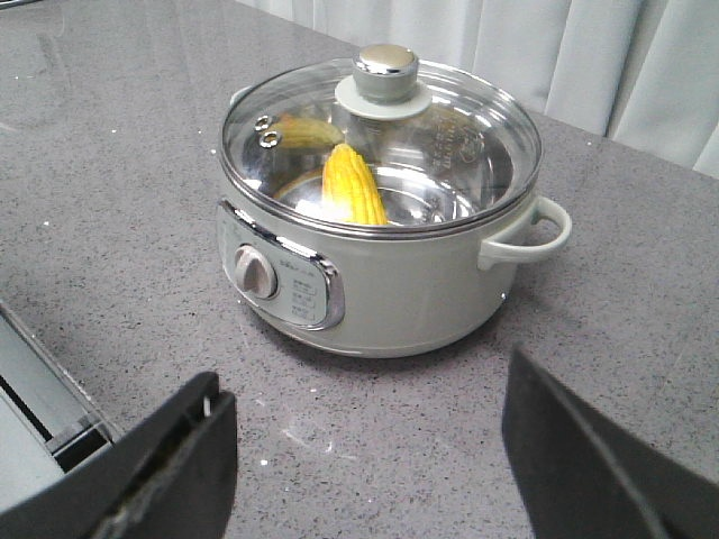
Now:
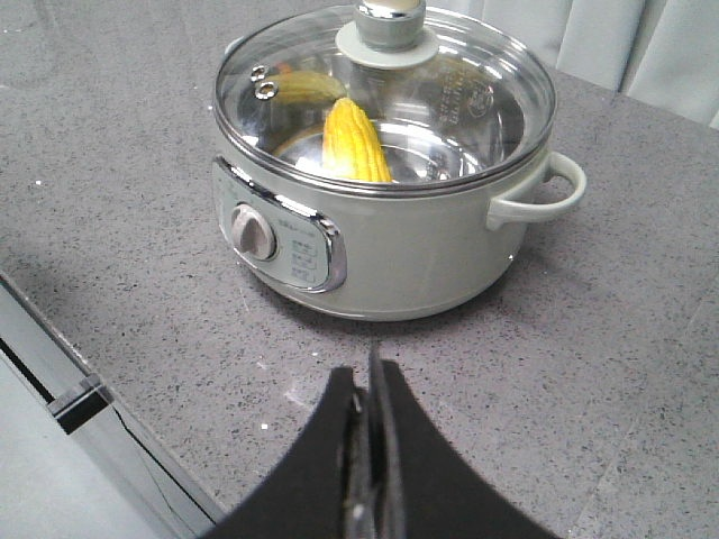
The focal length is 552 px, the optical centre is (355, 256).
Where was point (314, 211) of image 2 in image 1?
[313, 252]
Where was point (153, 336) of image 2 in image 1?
[156, 373]
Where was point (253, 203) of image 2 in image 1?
[256, 244]
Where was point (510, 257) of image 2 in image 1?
[502, 296]
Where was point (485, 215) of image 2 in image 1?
[477, 255]
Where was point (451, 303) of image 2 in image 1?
[445, 340]
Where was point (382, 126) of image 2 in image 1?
[378, 169]
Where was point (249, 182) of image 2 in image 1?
[252, 224]
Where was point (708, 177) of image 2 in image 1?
[692, 219]
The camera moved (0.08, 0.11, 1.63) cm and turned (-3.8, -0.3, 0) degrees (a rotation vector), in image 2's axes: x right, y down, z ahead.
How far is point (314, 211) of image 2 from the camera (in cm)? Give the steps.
Same point in image 1: (313, 252)
Lens distortion: small
Corrected for the turn = (313, 252) rotated by (3.8, 0.3, 0) degrees = (316, 215)
Parallax in y = 215 - 211 = 4 px, too small to triangulate
Depth ≈ 32.9 cm
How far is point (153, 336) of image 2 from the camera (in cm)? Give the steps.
Same point in image 1: (156, 373)
Lens distortion: small
Corrected for the turn = (156, 373) rotated by (3.8, 0.3, 0) degrees = (162, 335)
Parallax in x = 162 - 153 = 9 px, too small to triangulate
Depth ≈ 40.7 cm
